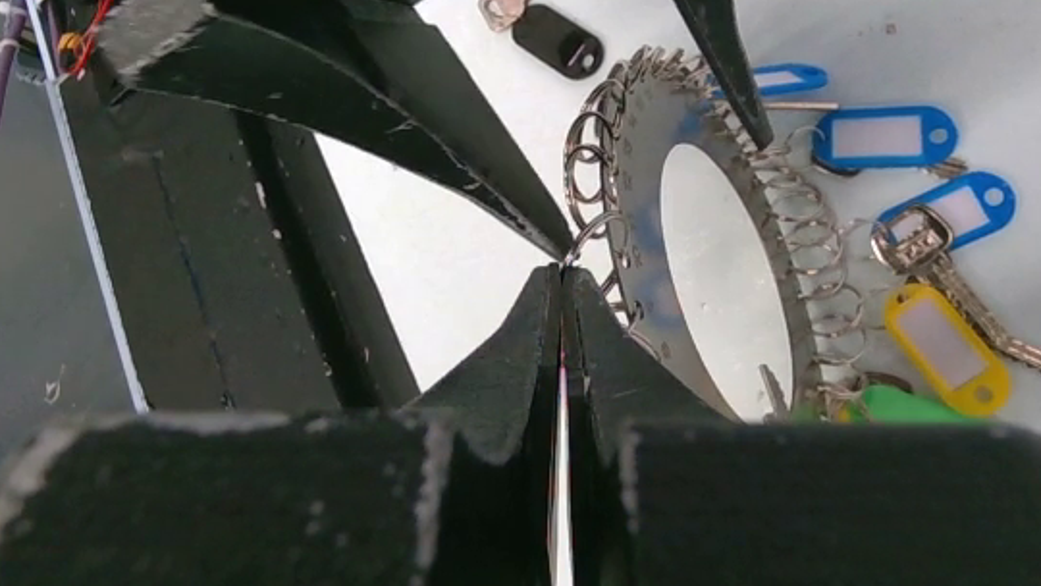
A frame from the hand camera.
The yellow tag near 935,336 is approximately 22 millimeters in width.
The straight-line distance between the yellow tag near 935,336 and the green tag near 883,403 is 30 millimeters.
From the viewpoint of this photo, the green tag near 883,403 is 251 millimeters away.
